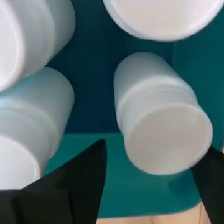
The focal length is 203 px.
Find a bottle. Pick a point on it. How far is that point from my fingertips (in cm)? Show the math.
Where the fingertips would meet: pixel (149, 150), depth ≈ 11.0 cm
Bottle: pixel (161, 121), depth ≈ 7.5 cm
Forward = object depth - fingertip depth = 7.5 - 11.0 = -3.5 cm
Right of the fingertips ≈ 0.1 cm
Down from the fingertips ≈ -1.7 cm
Straight-line distance = √(forward² + right² + down²) = √((-3.5)² + 0.1² + (-1.7)²) = 3.9 cm
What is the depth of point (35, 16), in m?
0.065
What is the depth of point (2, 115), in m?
0.078
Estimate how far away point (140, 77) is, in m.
0.092
